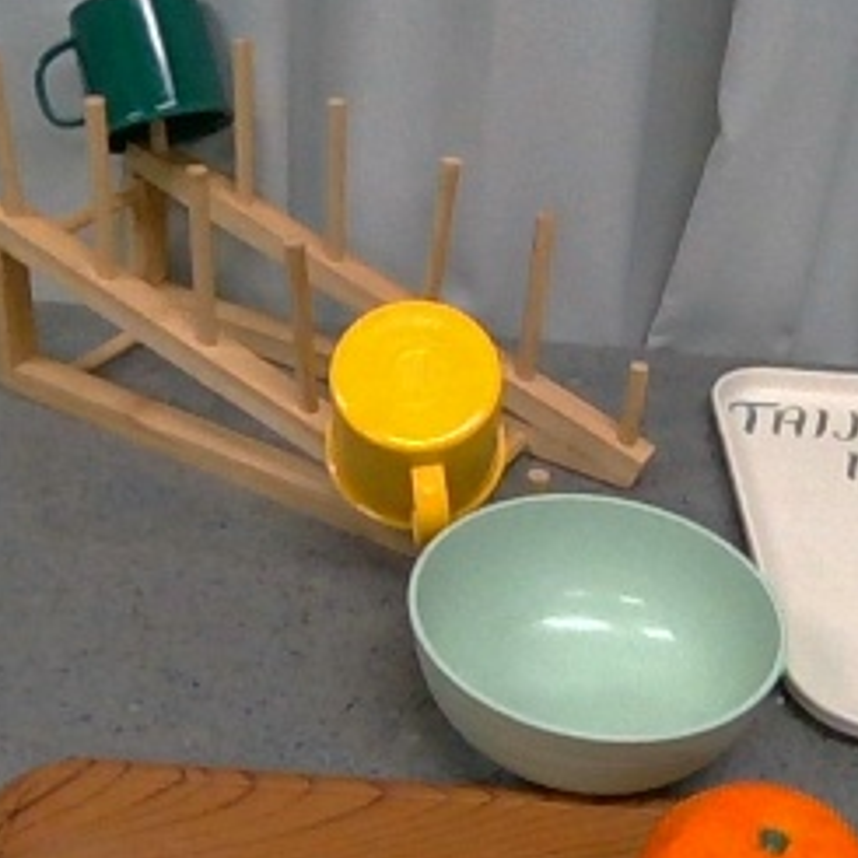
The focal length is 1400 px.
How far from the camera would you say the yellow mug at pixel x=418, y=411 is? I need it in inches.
Around 21.0 inches.
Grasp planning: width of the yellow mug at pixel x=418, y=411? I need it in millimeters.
Around 68 millimeters.
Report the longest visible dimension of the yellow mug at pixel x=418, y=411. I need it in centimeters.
Around 9.6 centimeters.
